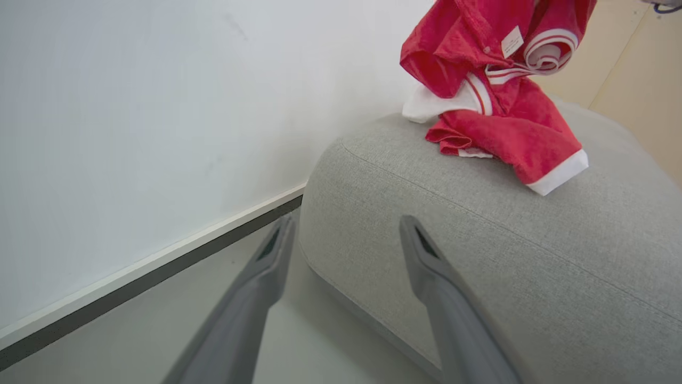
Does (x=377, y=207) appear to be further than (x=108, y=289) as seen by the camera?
No

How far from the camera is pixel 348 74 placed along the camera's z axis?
65.9 centimetres

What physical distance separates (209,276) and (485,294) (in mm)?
495

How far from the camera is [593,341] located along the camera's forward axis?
227 millimetres

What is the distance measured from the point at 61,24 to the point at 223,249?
17.68 inches

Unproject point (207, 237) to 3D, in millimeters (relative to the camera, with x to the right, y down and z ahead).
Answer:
(-279, 70, 534)

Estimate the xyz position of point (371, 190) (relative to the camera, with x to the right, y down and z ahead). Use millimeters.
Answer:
(37, -17, 331)

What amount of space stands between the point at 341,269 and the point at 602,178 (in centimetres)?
36.9

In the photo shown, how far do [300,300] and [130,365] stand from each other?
0.281m

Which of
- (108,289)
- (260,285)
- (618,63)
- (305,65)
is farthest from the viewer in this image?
(618,63)

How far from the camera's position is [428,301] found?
0.262 ft

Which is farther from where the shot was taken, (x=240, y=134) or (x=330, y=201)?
(x=240, y=134)

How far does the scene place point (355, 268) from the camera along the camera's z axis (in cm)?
37.8

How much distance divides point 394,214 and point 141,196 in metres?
0.393

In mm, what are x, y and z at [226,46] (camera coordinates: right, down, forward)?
(-181, -245, 398)

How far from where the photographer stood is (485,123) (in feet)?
1.019

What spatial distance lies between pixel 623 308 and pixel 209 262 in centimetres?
63.5

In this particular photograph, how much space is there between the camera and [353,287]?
395 mm

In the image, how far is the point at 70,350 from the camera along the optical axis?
37.2 centimetres

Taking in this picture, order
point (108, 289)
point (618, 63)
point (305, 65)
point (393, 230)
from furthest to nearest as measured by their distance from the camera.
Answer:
1. point (618, 63)
2. point (305, 65)
3. point (108, 289)
4. point (393, 230)

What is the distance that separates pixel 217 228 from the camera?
0.547 metres

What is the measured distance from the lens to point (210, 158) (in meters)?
0.470
